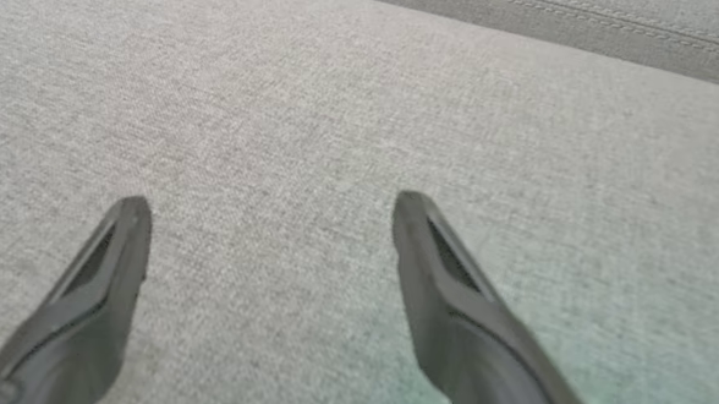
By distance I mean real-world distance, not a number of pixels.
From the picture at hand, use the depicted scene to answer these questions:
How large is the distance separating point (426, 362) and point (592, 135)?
11.7 cm

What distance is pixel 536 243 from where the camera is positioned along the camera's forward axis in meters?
0.140

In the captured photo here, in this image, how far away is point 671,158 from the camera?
0.181 metres

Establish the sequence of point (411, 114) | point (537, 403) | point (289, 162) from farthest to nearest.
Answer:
point (411, 114), point (289, 162), point (537, 403)

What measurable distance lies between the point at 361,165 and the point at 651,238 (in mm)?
68

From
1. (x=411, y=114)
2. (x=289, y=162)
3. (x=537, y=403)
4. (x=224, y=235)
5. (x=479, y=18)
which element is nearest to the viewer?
(x=537, y=403)

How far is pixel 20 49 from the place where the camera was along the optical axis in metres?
0.174

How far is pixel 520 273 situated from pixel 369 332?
0.122 ft

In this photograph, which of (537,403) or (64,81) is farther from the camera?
(64,81)

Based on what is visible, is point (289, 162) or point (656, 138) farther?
point (656, 138)

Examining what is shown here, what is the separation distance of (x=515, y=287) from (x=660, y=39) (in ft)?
1.050

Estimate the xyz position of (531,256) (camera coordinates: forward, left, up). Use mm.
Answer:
(137, -36, -11)

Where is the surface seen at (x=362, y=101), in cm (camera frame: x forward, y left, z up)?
(17.9, -0.1, 3.0)

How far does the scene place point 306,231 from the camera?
5.17 inches

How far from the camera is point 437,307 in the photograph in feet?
0.281

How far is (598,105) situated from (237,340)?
0.486 feet

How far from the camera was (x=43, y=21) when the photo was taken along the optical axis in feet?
0.632

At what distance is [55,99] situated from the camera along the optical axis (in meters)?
0.155

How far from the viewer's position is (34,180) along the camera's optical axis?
130 millimetres

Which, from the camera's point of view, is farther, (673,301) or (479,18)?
(479,18)

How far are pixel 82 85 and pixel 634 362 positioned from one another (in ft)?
0.492

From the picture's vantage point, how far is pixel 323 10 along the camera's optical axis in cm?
24.1

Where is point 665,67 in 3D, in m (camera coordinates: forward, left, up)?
(0.389, -0.182, 0.081)
